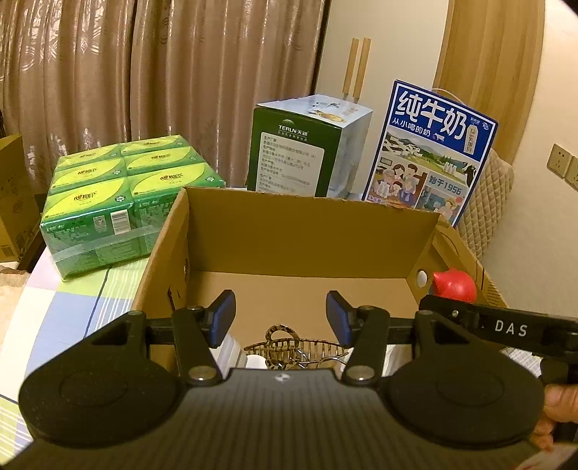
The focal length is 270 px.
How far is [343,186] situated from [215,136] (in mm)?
957

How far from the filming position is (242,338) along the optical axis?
0.933 ft

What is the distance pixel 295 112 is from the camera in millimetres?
325

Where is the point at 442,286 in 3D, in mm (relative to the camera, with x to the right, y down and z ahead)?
(125, 44, 182)

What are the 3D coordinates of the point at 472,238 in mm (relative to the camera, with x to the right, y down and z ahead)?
(613, 28, 714)

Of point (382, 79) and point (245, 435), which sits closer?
point (245, 435)

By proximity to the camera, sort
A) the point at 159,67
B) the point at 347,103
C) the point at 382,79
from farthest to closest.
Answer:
the point at 159,67, the point at 382,79, the point at 347,103

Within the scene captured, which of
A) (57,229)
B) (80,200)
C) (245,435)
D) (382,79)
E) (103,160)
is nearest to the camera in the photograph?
(245,435)

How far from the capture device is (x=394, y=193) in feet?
1.779

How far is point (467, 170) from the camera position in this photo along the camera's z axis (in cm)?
43.7

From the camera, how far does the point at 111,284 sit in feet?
0.999

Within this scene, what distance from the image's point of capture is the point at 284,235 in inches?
12.70

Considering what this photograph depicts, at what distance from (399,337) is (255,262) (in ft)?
0.887

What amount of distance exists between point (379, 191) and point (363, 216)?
274 millimetres

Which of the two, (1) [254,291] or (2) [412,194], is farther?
(2) [412,194]

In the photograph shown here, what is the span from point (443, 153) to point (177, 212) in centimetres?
48.4

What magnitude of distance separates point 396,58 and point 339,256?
24.21 inches

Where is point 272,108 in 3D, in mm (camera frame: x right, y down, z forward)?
(-13, -161, 333)

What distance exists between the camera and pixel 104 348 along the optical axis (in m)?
0.060

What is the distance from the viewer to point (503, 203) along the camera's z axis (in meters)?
0.663

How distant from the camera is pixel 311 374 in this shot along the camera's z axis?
6.0cm

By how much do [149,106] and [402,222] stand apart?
1.183 m

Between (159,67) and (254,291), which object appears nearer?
(254,291)
